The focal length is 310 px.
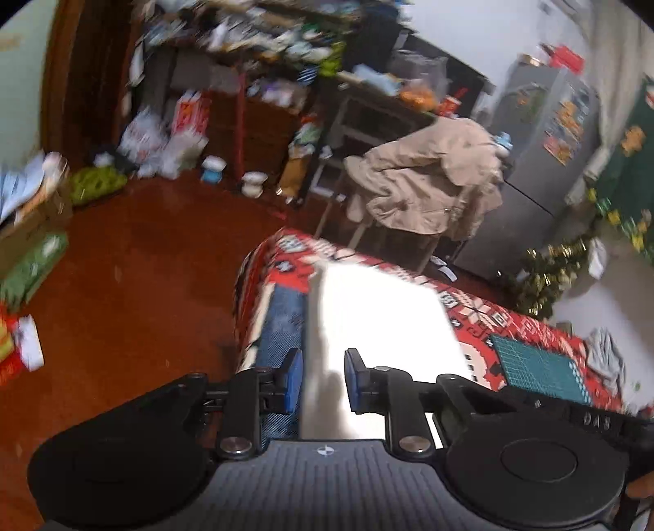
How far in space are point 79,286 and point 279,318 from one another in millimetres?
921

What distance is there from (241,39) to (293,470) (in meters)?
1.781

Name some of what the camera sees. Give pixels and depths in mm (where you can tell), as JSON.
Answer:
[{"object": "beige coat", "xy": [429, 192], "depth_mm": 958}, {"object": "white folded garment", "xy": [380, 315], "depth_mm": 237}, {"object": "grey garment", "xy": [605, 360]}, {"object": "wooden floor", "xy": [143, 286], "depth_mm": 884}]

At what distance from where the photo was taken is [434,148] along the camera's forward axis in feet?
3.060

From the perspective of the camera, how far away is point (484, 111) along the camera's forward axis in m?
1.590

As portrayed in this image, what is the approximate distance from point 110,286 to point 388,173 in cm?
103.5

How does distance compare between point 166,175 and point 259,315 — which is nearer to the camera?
point 259,315

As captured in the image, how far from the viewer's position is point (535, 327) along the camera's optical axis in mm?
529

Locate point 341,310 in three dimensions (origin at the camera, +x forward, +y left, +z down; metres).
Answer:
(0.225, -0.012, 0.019)

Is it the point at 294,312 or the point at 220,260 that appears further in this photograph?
the point at 220,260

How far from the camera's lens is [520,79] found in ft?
4.160

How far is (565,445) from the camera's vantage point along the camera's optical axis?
43 mm

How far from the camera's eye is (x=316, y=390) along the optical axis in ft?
0.569

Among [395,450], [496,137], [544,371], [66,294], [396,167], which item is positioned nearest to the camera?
[395,450]

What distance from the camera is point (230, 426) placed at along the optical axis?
0.067 m

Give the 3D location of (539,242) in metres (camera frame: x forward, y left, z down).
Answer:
(1.537, -1.322, -0.263)

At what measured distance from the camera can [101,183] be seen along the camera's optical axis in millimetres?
1091

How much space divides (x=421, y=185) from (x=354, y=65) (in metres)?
0.768
